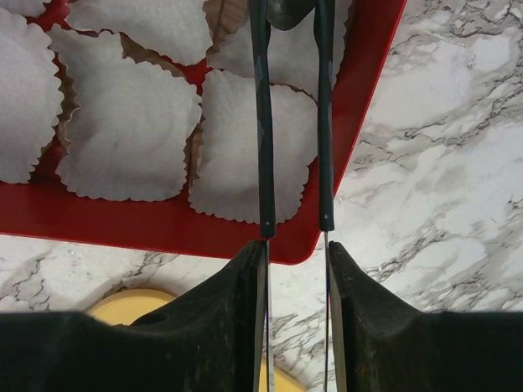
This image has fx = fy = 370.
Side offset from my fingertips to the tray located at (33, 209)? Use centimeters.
12.2 centimeters left

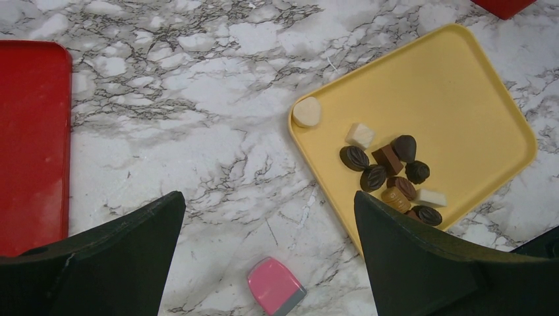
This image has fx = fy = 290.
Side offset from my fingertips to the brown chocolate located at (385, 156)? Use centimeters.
12.6 centimeters right

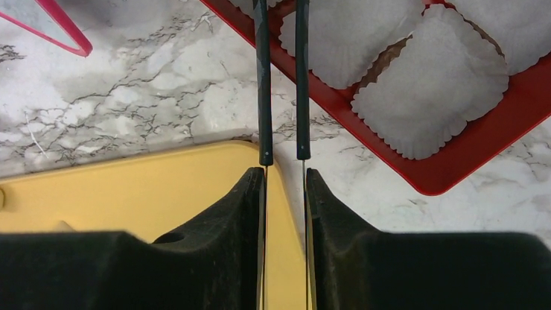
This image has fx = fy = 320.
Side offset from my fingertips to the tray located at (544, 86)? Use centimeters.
13.7 centimeters right

